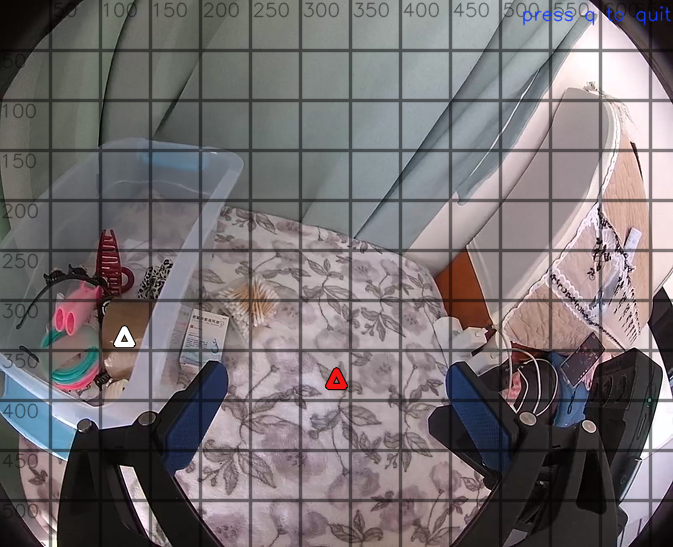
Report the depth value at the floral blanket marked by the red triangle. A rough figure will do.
31 cm.
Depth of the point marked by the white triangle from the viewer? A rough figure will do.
17 cm.
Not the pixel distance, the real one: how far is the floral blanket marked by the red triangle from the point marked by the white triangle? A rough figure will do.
25 cm.
